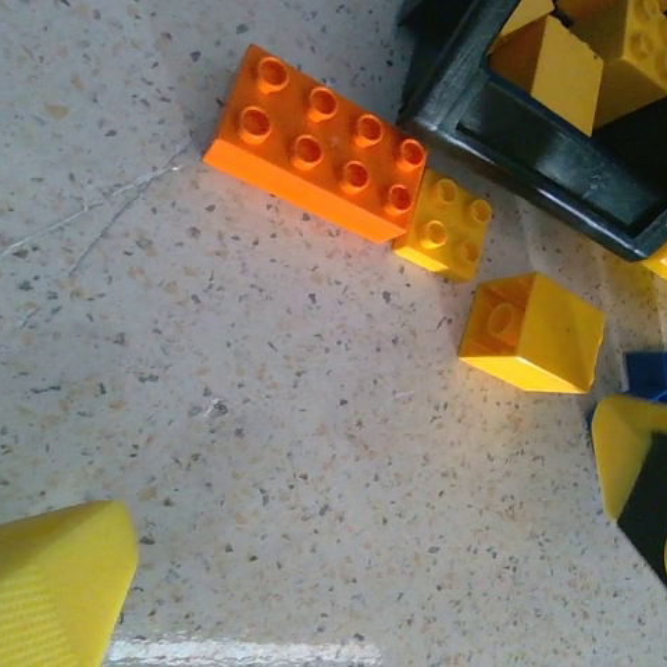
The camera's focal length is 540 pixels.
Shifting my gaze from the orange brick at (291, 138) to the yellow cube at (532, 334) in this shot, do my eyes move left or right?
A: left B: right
B
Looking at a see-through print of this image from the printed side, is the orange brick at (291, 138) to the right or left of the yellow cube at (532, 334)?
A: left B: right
A
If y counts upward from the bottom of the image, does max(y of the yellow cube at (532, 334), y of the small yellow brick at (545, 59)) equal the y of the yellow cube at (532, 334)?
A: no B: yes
A
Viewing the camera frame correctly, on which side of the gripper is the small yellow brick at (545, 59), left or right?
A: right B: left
A
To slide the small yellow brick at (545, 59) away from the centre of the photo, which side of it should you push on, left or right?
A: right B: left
B
